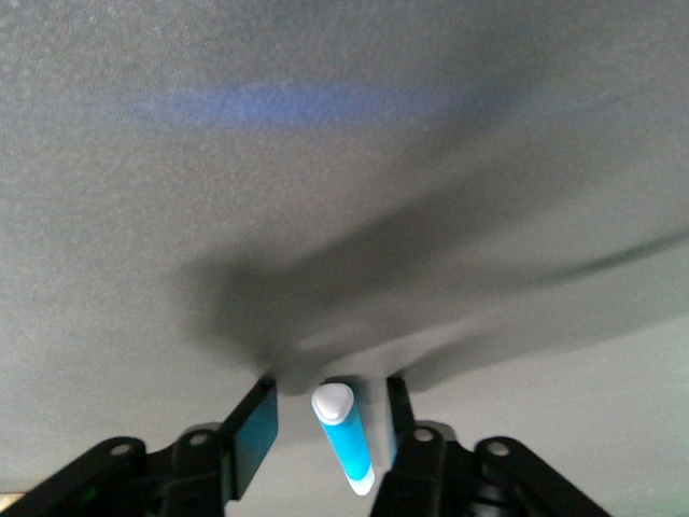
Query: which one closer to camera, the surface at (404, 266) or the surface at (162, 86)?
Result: the surface at (162, 86)
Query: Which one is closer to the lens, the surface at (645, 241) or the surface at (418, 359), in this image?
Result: the surface at (645, 241)
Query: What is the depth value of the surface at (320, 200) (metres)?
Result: 0.084 metres
